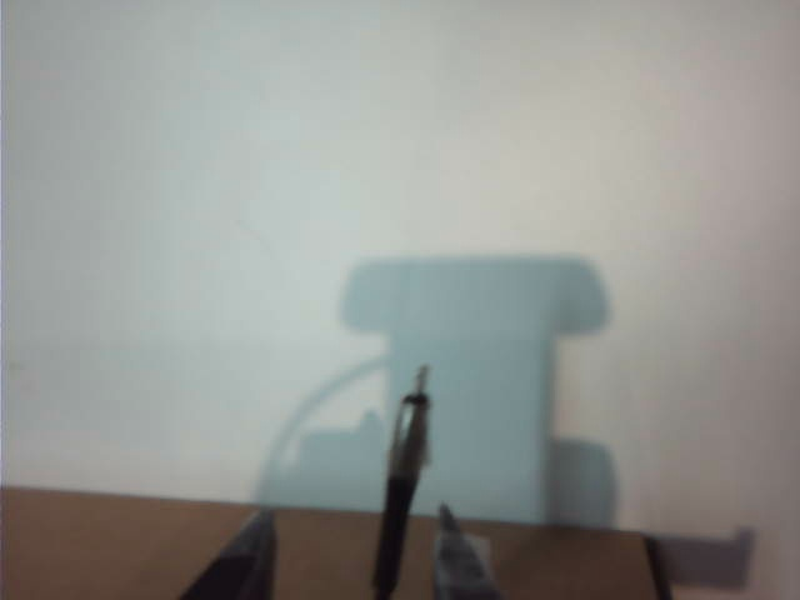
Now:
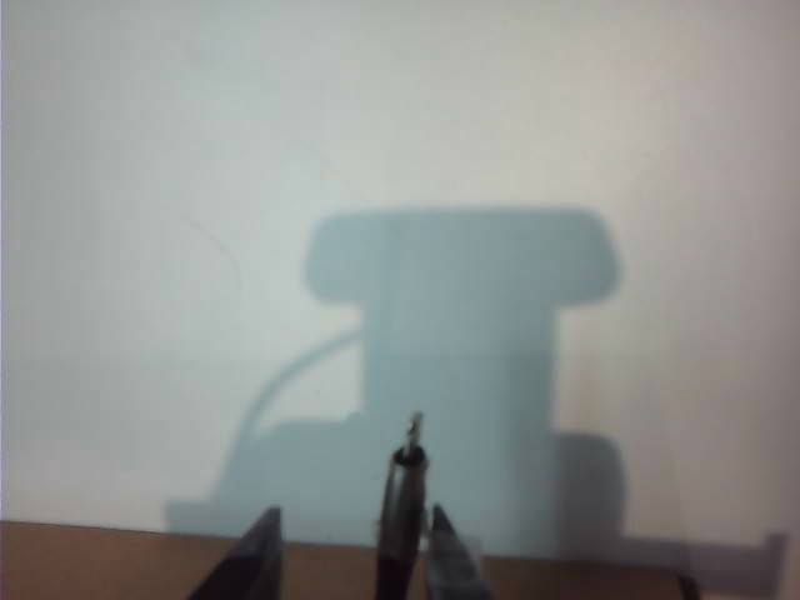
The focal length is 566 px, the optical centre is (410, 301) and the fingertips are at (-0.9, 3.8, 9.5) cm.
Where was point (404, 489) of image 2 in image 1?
[412, 421]
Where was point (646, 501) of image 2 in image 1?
[633, 492]
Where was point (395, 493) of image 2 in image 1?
[404, 425]
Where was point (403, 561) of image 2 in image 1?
[408, 480]
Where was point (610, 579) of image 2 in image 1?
[588, 544]
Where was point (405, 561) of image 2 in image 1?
[410, 480]
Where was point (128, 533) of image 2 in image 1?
[173, 501]
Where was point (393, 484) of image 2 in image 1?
[402, 419]
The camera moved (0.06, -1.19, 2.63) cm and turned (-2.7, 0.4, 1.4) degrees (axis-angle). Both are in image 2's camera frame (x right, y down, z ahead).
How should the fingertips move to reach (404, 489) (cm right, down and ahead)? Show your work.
Same point in image 1: (412, 421)
Lens distortion: small
Without the rotation = (412, 421) rotated by (2.7, -0.4, -1.4) degrees = (411, 393)
Disparity in y = 393 - 489 = -96 px
Pixels from centre = 393 - 301 = 92 px
Depth = (focal length * move down - pixels from centre * move ahead) / disparity = (566 * (-1.19) - 92 * 2.63) / (-96) = (-673.54 - 241.96) / (-96) = -915.5 / (-96) = 9.5 cm
Right of the camera = (x - centre x) * depth / focal length = (404 - 410) * 9.5 / 566 = -0.1 cm
Down from the camera = (y - centre y) * depth / focal length = (489 - 301) * 9.5 / 566 = 3.2 cm
From the fingertips = (right, down, depth) - fingertips = (-0.1, 3.2, 9.5) - (-0.9, 3.8, 9.5) = (0.8, -0.6, 0.0) cm
Between the fingers? yes
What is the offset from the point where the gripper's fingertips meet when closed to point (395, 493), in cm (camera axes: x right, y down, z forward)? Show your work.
Same point in image 1: (404, 425)
Lens distortion: small
Without the rotation = (404, 425) rotated by (2.7, -0.4, -1.4) degrees = (403, 397)
Disparity in y = 397 - 493 = -96 px
Pixels from centre = 397 - 301 = 96 px
Depth = (focal length * move down - pixels from centre * move ahead) / disparity = (566 * (-1.19) - 96 * 2.63) / (-96) = (-673.54 - 252.48) / (-96) = -926.02 / (-96) = 9.6 cm
Right of the camera = (x - centre x) * depth / focal length = (395 - 410) * 9.6 / 566 = -0.3 cm
Down from the camera = (y - centre y) * depth / focal length = (493 - 301) * 9.6 / 566 = 3.3 cm
From the fingertips = (right, down, depth) - fingertips = (-0.3, 3.3, 9.6) - (-0.9, 3.8, 9.5) = (0.6, -0.5, 0.1) cm
Between the fingers? yes
